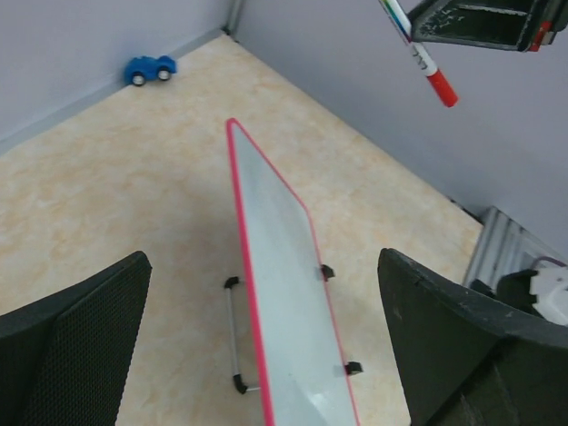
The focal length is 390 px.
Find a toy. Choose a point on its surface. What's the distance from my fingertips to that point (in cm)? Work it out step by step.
Where the fingertips would meet: pixel (263, 259), depth ≈ 14.9 cm
Toy: pixel (145, 69), depth ≈ 71.8 cm
Ahead = object depth − fingertip depth = 71.8 − 14.9 = 56.9 cm
Right of the fingertips ≈ -21.6 cm
Down from the fingertips ≈ -27.4 cm
Straight-line distance = √(ahead² + right² + down²) = √(56.9² + (-21.6)² + (-27.4)²) = 66.7 cm
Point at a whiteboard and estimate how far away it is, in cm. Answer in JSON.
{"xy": [306, 394], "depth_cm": 36.4}
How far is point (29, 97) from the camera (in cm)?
59.3
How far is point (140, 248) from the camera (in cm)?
56.7
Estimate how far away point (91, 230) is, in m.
0.559
